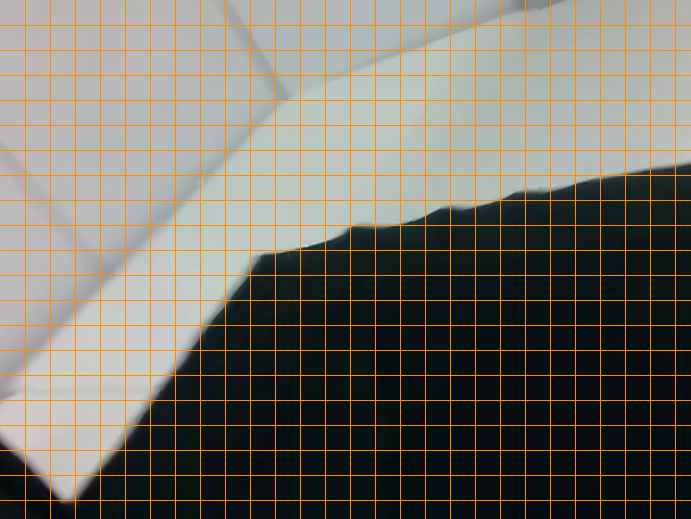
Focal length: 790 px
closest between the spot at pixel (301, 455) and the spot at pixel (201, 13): The spot at pixel (301, 455).
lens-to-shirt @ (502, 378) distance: 0.44 metres.
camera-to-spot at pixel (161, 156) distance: 1.03 metres.
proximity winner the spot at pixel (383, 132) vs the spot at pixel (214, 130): The spot at pixel (383, 132).
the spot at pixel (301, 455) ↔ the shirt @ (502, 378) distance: 0.13 metres.
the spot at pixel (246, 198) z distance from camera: 0.93 metres.
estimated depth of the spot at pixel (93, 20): 0.97 metres.
